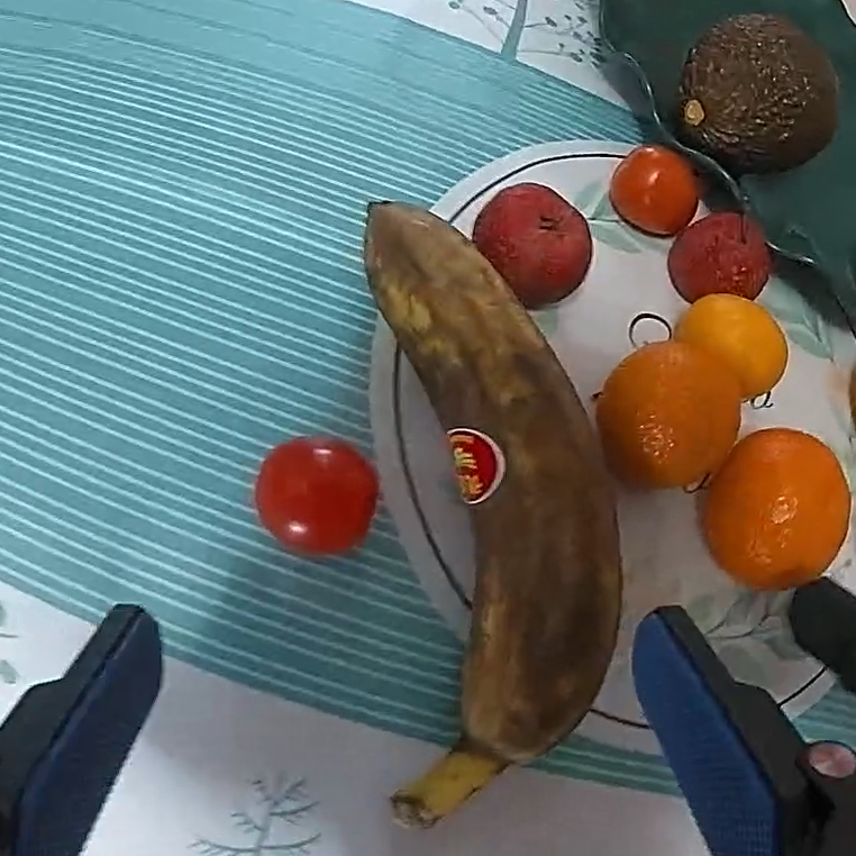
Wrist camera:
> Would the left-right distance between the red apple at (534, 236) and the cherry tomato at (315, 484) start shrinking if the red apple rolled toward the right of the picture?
no
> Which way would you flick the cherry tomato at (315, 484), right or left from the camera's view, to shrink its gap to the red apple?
right
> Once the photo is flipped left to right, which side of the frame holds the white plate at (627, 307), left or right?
left
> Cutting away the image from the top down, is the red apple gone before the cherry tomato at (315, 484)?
yes
